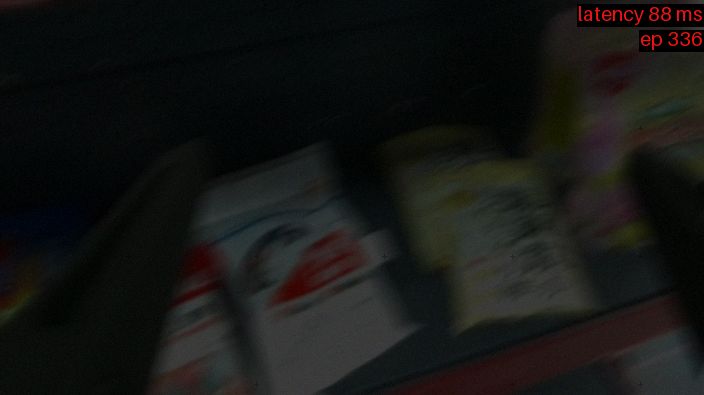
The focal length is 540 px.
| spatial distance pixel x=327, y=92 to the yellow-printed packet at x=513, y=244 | 25.6 cm |
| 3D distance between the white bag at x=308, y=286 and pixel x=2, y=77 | 32.5 cm |
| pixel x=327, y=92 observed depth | 60.0 cm |
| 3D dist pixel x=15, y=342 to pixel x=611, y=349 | 57.0 cm |
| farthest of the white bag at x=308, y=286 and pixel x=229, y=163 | Pixel x=229, y=163 |
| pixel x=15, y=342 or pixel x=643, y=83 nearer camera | Pixel x=15, y=342 |
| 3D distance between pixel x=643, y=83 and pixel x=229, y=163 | 42.9 cm |
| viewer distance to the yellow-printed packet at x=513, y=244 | 53.6 cm |
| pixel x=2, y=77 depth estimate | 49.0 cm |
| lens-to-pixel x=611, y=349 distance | 53.8 cm |
